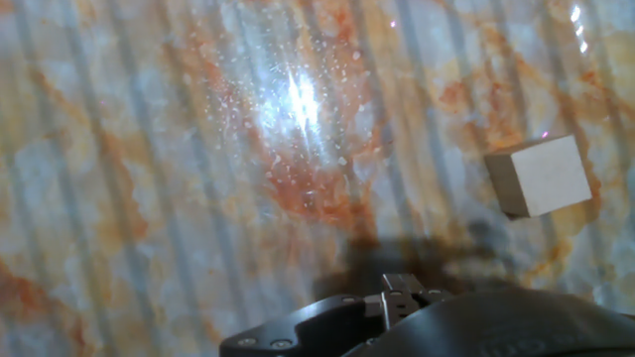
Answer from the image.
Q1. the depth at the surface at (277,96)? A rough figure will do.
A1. Around 44 centimeters

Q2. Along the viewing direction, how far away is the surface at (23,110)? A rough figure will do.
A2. Around 44 centimeters

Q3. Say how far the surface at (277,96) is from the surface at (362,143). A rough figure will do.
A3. Around 10 centimeters

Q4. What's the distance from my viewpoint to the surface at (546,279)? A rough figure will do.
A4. Around 45 centimeters

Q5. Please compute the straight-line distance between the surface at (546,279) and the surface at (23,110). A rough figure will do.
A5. Around 54 centimeters

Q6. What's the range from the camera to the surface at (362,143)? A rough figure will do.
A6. Around 44 centimeters

